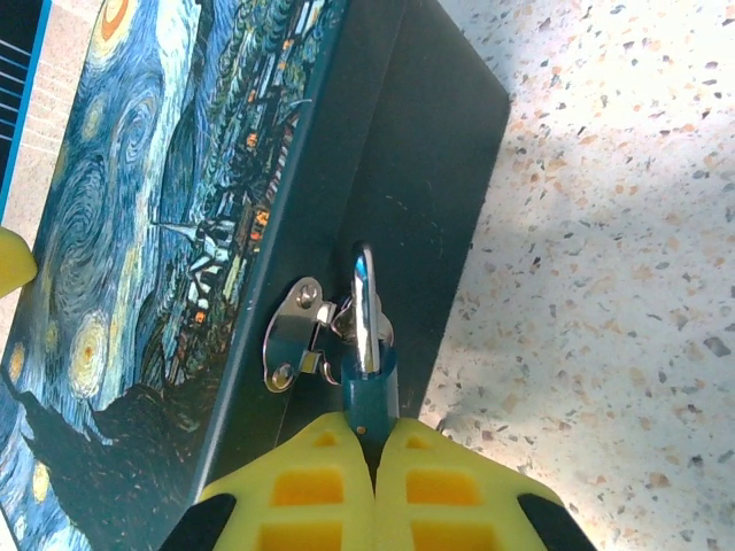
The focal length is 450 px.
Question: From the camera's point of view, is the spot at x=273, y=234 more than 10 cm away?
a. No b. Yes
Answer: a.

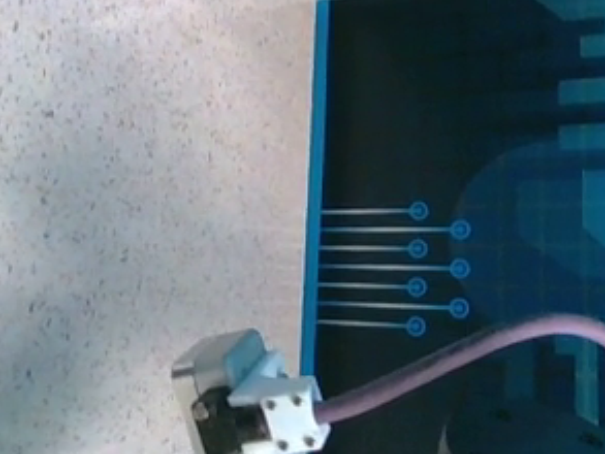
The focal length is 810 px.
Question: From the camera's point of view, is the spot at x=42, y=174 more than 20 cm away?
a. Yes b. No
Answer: a.

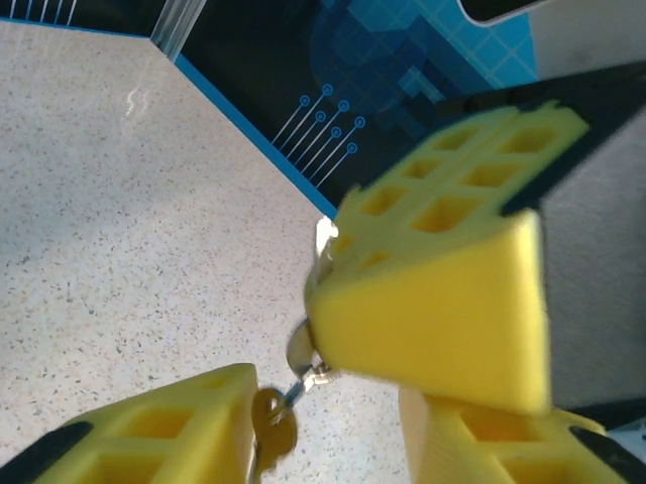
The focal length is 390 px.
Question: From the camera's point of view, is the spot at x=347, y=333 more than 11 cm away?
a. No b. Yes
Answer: a.

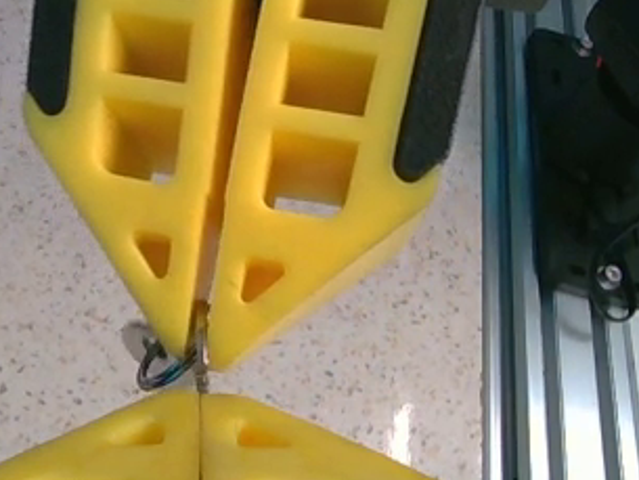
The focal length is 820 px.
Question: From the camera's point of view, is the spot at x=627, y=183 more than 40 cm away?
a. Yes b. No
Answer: a.

